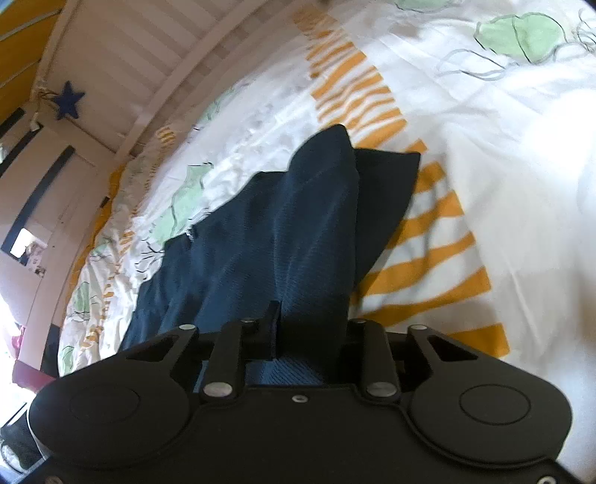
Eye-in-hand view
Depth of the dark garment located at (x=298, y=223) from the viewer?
13.3 cm
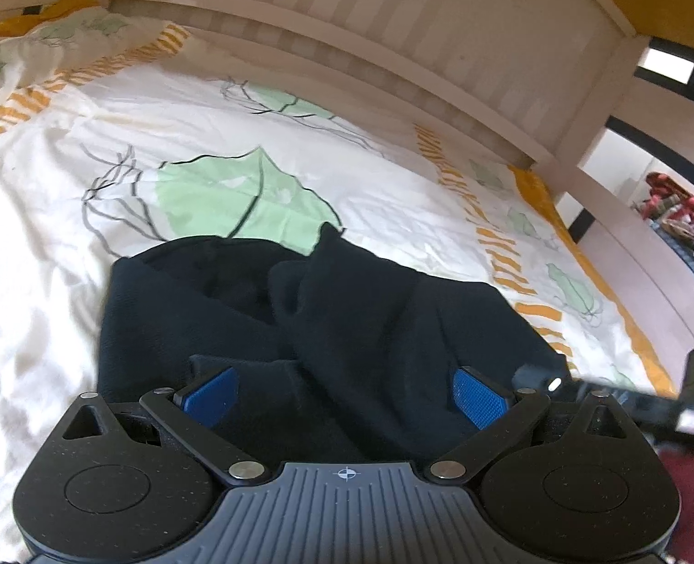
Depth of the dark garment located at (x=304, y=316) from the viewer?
22.1 cm
